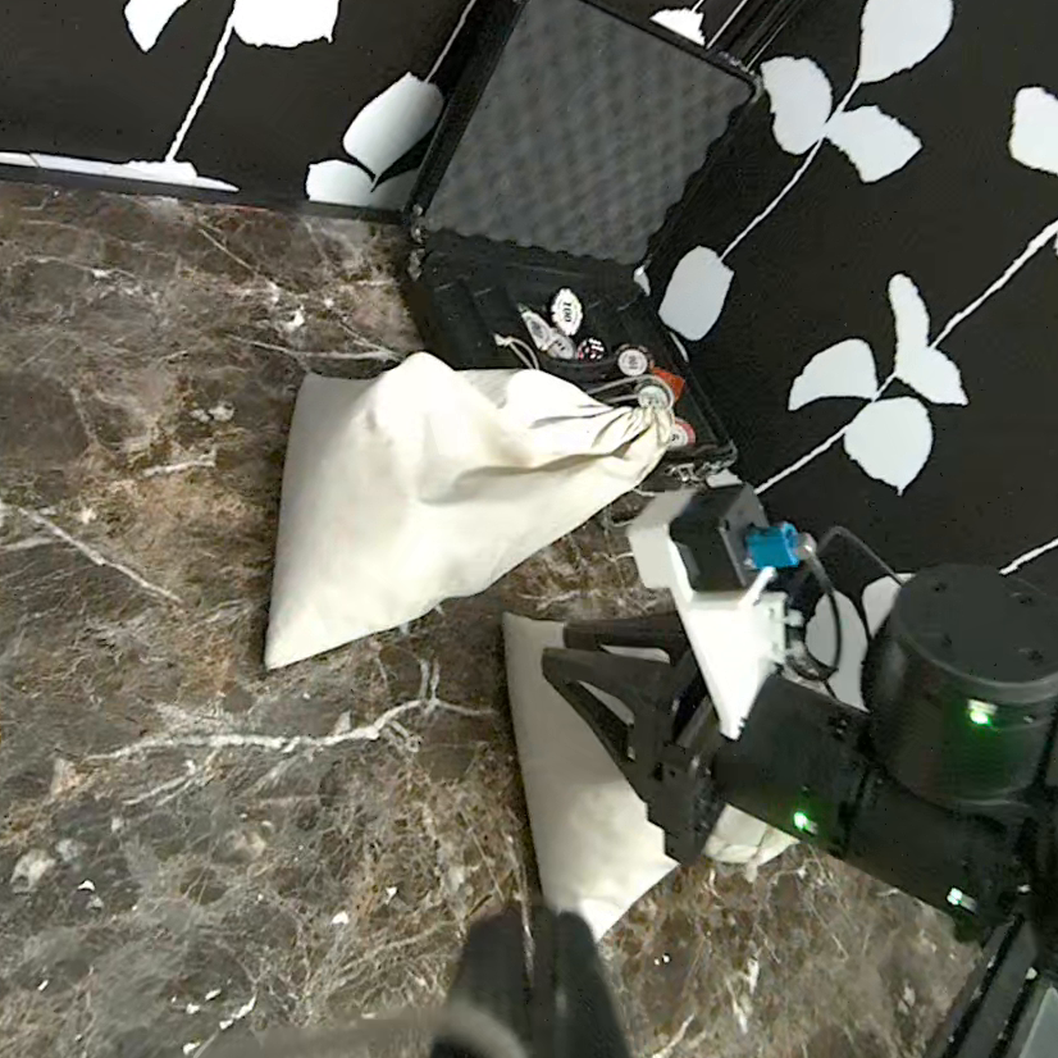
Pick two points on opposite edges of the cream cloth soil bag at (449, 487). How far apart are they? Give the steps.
Physical span ≈ 13.1 cm
Opposite edges: (405, 361), (485, 587)
Apparent span = sqrt((485 - 405)^2 + (587 - 361)^2) = 240 px
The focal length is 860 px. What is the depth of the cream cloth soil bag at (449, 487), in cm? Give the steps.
Distance = focal length * physical span / apparent span = 860 * 13.1 / 240 = 46.9 cm
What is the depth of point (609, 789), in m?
0.446
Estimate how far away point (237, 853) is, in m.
0.400
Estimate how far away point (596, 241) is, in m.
0.830
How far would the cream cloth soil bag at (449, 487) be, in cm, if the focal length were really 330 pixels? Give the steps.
Distance = focal length * physical span / apparent span = 330 * 13.1 / 240 = 18.0 cm
